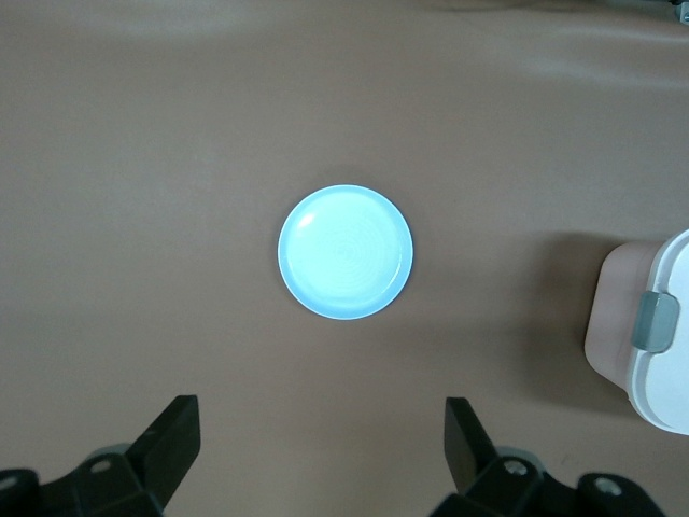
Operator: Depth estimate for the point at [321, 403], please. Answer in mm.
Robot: 609 mm.
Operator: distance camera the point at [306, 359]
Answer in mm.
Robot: 604 mm.
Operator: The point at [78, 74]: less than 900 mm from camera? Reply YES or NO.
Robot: YES.
